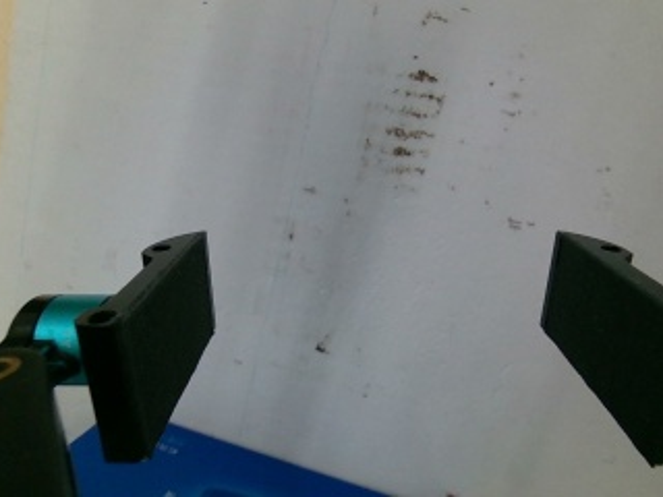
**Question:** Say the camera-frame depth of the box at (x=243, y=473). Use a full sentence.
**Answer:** The box at (x=243, y=473) sits 289mm from the camera.

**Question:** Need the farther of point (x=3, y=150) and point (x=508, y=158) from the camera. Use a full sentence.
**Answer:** Measured from the camera, the farther of point (x=3, y=150) and point (x=508, y=158) is point (x=3, y=150).

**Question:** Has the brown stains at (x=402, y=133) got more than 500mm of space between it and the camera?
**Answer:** No.

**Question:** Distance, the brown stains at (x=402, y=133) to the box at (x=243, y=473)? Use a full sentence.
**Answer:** Measured in 3D, the distance from the brown stains at (x=402, y=133) to the box at (x=243, y=473) is 236mm.

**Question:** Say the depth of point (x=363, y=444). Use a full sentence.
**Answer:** As far as I can tell, point (x=363, y=444) is 299mm from the camera.

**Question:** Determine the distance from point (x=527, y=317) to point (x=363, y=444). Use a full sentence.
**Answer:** The distance from point (x=527, y=317) to point (x=363, y=444) is 135mm.

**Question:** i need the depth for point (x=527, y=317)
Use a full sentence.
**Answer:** The scene depth at point (x=527, y=317) is 273mm.

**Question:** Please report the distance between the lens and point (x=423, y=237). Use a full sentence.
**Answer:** Point (x=423, y=237) has a depth from the camera of 274mm.

